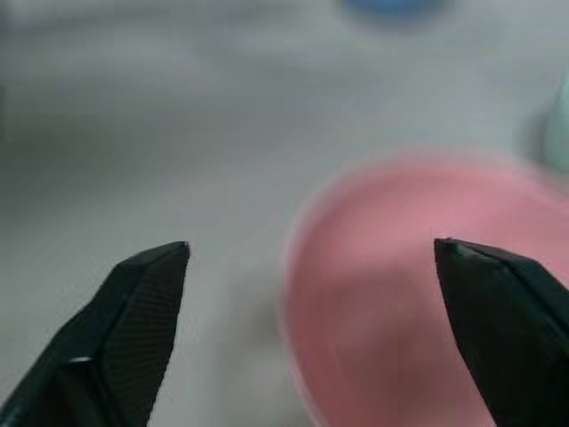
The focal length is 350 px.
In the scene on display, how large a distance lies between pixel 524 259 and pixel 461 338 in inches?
0.94

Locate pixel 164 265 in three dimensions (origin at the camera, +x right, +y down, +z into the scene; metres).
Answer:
(-0.027, 0.012, 0.082)

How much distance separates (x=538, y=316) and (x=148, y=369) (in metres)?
0.07

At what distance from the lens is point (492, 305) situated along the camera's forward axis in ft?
0.24

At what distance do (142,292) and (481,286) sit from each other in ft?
0.23

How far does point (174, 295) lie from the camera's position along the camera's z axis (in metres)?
0.09

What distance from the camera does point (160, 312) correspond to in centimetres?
7.8

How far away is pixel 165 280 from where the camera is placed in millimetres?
84

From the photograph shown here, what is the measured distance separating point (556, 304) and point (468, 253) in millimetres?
22

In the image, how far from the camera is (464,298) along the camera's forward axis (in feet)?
0.27

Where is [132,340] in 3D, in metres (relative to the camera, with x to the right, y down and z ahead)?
(-0.027, 0.024, 0.064)

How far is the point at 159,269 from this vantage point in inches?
3.14

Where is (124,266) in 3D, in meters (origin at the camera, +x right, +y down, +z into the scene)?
(-0.034, 0.012, 0.076)

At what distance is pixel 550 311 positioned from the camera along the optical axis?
0.06 m

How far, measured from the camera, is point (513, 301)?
0.216 ft

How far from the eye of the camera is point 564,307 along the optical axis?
61mm
